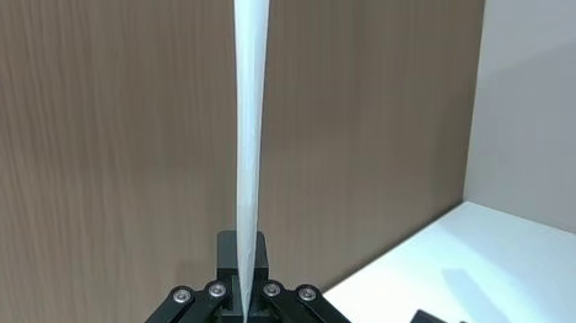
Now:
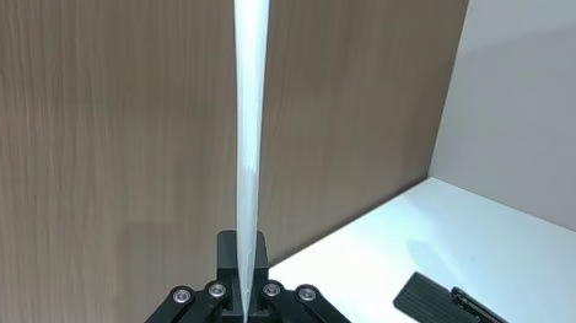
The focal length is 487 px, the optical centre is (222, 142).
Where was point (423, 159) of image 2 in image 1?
[454, 184]
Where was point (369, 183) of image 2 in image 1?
[398, 213]
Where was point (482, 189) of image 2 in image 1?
[519, 211]
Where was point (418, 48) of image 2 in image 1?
[433, 78]
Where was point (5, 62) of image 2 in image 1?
[35, 139]
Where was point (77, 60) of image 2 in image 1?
[99, 131]
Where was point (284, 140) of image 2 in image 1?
[304, 181]
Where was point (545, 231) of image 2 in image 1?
out of view
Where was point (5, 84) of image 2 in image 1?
[36, 158]
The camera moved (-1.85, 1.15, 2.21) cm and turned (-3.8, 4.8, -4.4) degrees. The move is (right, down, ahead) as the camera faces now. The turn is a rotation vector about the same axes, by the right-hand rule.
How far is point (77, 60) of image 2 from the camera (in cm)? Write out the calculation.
Same point in image 1: (99, 131)
Lens distortion: small
With the camera's turn undone = (99, 131) rotated by (3.8, -4.8, 4.4) degrees = (56, 87)
Disparity in y = 87 − 60 = 27 px
Pixels from centre = 87 − 142 = -55 px
Depth = (focal length × move down − pixels from centre × move ahead) ÷ disparity = (487 × 1.15 − (-55) × 2.21) ÷ 27 = (560.05 − (-121.55)) ÷ 27 = 681.6 ÷ 27 = 25.2 cm
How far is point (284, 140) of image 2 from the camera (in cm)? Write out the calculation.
Same point in image 1: (304, 181)
Lens distortion: small
With the camera's turn undone = (304, 181) rotated by (3.8, -4.8, 4.4) degrees = (260, 153)
Disparity in x = 260 − 284 = -24 px
Pixels from centre = 260 − 222 = 38 px
Depth = (focal length × move right − pixels from centre × move ahead) ÷ disparity = (487 × (-1.85) − 38 × 2.21) ÷ (-24) = (-900.95 − 83.98) ÷ (-24) = -984.93 ÷ (-24) = 41.0 cm
